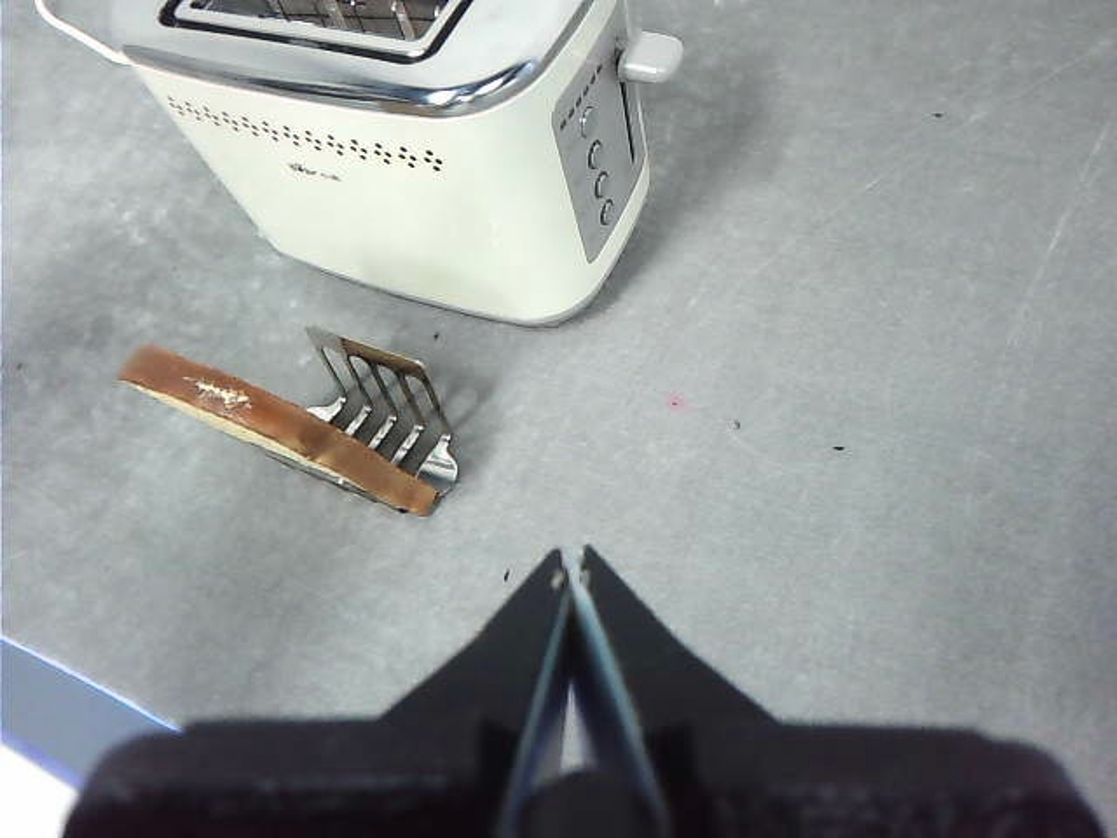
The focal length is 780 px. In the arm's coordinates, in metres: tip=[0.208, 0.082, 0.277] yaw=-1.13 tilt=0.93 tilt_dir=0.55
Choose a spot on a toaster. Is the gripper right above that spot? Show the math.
Toaster: pixel (444, 152)
Spot straight below the gripper: (652, 796)
Error right in the image ≈ -0.072 m
Error up in the image ≈ 0.237 m
Image right, in the arm's axes = (cos(yaw), sin(yaw)) = (cos(-1.13), sin(-1.13)) = (0.427, -0.904)
Image up, in the arm's axes = (-sin(yaw), cos(yaw)) = (0.904, 0.427)
Move = error right × image right + error up × image up = -0.072 × (0.427, -0.904) + 0.237 × (0.904, 0.427) = (0.184, 0.166) m
New position = tip + move = (0.208, 0.082) + (0.184, 0.166) = (0.392, 0.248) m
Distance to move = √(0.184² + 0.166²) = 0.248 m
Lined up (within 0.02 m)? 0.248 ≥ 0.02, so no
